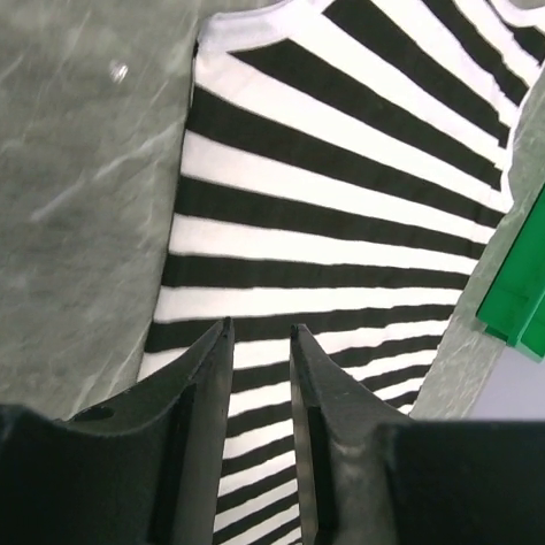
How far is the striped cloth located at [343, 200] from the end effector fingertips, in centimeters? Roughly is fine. 17
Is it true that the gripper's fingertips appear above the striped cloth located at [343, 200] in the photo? no
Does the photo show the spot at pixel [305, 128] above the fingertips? yes
